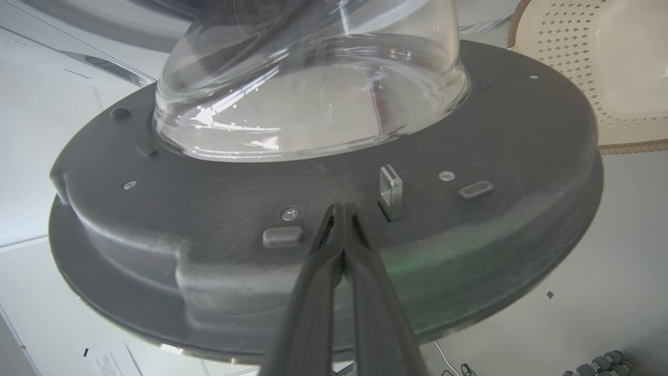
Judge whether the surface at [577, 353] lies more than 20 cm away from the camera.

Yes

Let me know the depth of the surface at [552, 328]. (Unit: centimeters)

46.7 cm

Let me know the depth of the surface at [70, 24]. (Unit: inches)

9.4 in

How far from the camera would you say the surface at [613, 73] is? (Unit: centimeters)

32.5 cm

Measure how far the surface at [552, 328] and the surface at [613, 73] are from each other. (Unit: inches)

17.2 in

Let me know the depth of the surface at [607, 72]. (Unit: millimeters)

329 mm

